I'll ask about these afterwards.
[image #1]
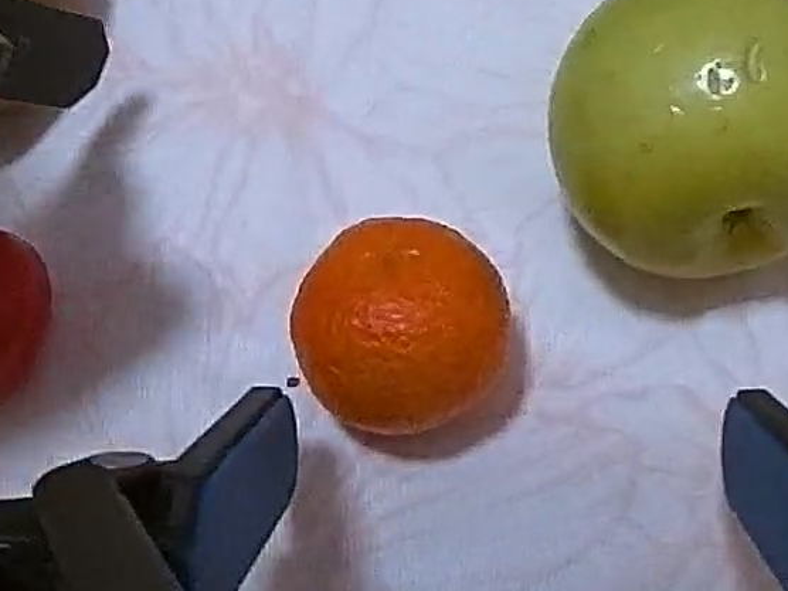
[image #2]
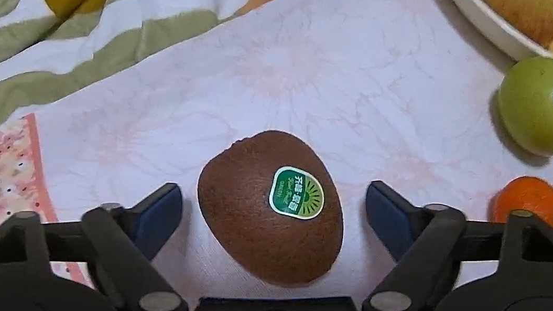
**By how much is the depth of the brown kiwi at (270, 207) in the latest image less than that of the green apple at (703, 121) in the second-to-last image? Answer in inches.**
1.2 in.

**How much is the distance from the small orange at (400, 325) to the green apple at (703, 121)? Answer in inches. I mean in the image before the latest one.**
About 2.2 in.

